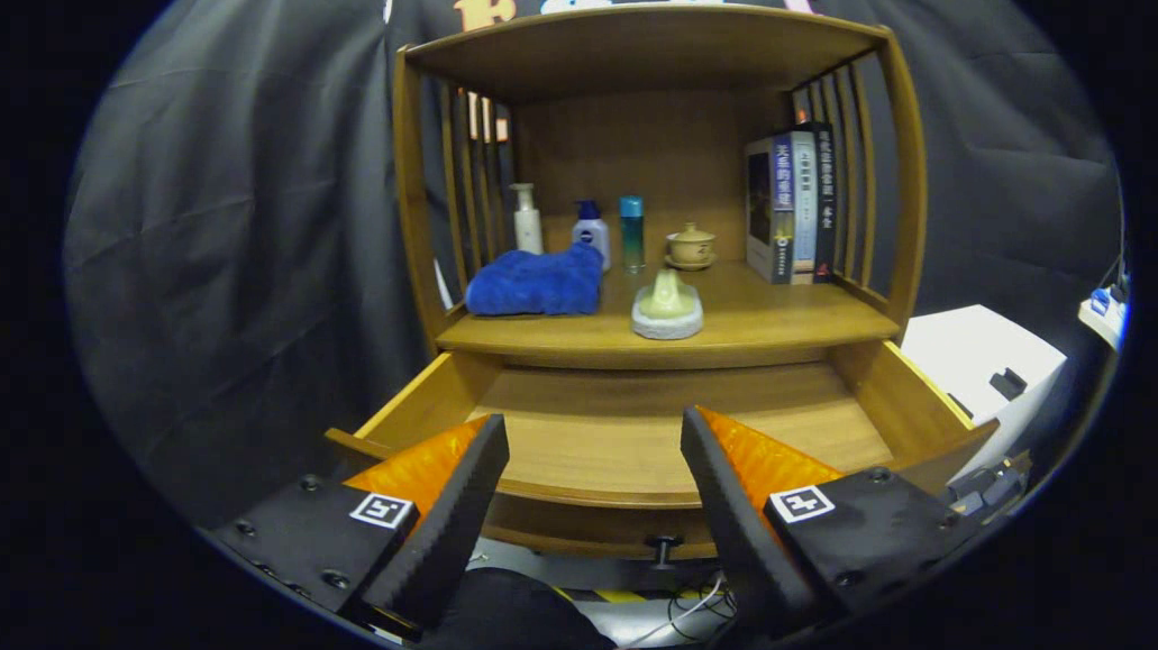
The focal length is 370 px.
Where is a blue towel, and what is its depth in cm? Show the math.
Position in the image: (527, 284)
Edges: (471, 280), (601, 278)
Apparent size = √((601 − 471)² + (280 − 278)²) = 130 px
Actual size ≈ 16.5 cm
Distance = focal length × actual size / apparent size = 370 × 16.5 / 130 = 47.0 cm
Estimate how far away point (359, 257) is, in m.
0.963
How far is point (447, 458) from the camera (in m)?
0.104
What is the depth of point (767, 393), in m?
0.429
